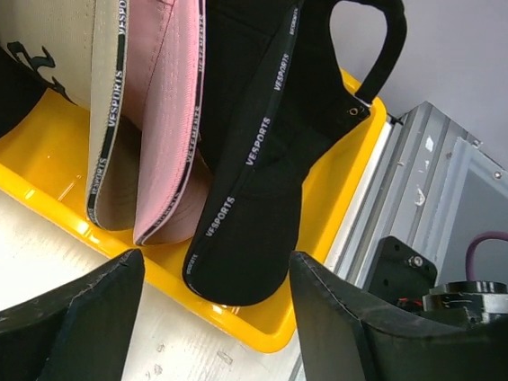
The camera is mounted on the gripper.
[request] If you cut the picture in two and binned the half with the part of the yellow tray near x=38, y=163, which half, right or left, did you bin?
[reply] left
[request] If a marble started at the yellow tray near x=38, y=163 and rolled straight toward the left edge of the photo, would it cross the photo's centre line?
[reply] no
